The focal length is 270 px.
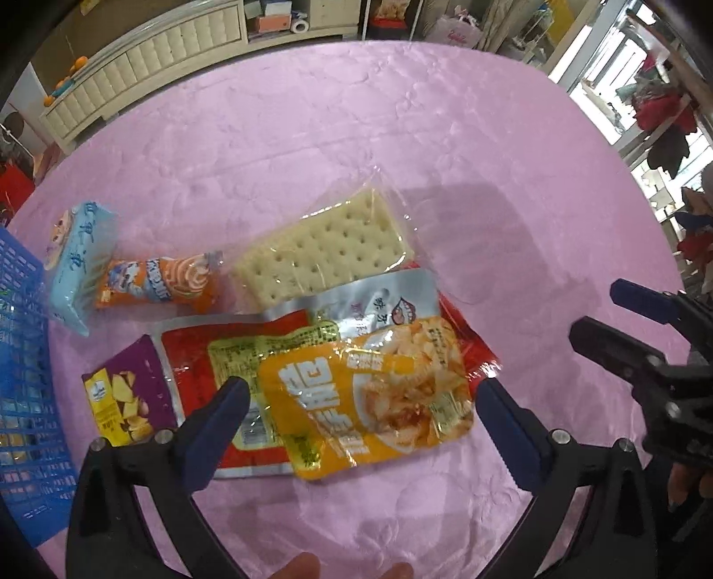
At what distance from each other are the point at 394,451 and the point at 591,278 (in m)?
0.201

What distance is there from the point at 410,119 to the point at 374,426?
0.213m

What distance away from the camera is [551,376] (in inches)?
5.43

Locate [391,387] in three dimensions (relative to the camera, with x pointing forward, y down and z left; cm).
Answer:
(11.0, 3.8, -1.3)

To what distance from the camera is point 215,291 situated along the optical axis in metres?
0.121

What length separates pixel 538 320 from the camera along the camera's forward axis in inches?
5.79

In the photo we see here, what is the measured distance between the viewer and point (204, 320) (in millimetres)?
117

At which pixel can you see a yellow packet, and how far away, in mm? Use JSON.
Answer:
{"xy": [374, 397], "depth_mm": 110}

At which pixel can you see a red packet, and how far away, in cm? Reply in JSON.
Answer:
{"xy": [192, 356], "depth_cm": 11.4}

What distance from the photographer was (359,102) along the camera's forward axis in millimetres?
182

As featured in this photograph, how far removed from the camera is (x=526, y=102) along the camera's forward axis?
0.230m

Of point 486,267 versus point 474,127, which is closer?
point 486,267

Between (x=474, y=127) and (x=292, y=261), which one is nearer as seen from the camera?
(x=292, y=261)

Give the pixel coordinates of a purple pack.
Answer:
[129, 392]

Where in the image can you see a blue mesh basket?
[22, 379]

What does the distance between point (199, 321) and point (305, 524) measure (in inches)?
4.56

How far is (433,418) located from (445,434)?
1.1 cm

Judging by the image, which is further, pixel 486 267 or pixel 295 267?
pixel 486 267

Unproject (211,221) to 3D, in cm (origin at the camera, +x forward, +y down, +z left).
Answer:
(14.1, -4.5, 8.8)

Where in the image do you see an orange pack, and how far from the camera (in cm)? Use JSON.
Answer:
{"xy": [156, 285], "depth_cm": 10.8}

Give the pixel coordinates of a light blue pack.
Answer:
(76, 267)

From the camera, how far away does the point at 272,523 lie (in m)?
0.099

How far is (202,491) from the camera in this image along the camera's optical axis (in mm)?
99
